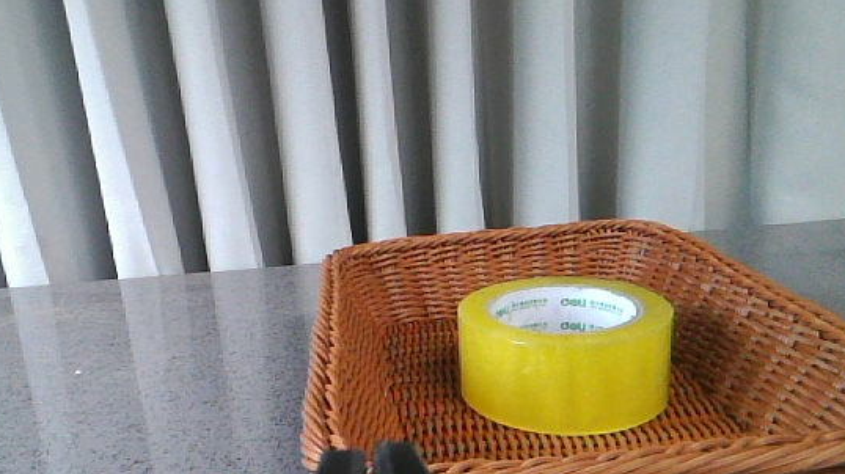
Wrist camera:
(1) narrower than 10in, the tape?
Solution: yes
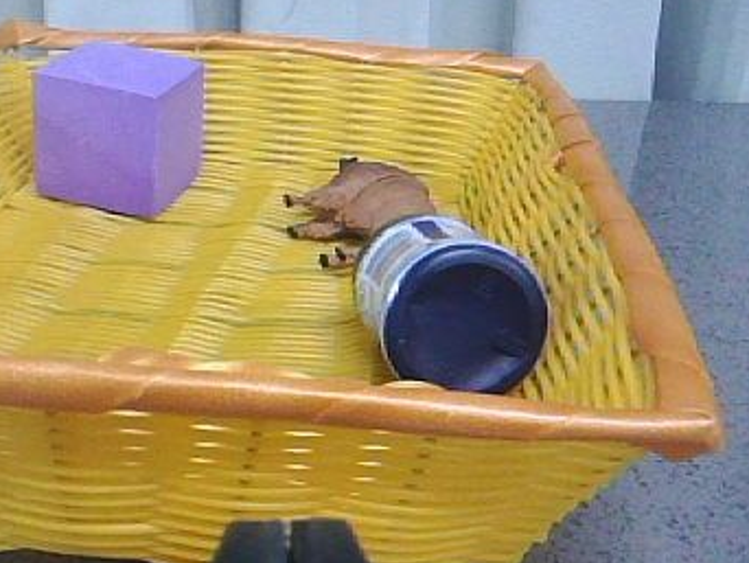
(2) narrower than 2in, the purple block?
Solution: no
